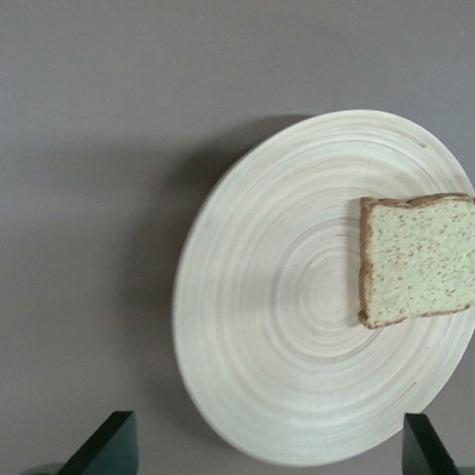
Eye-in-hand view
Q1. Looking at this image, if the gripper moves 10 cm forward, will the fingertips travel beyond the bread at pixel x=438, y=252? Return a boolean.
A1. false

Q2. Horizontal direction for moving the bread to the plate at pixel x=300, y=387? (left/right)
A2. left

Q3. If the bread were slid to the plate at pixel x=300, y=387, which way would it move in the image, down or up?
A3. down

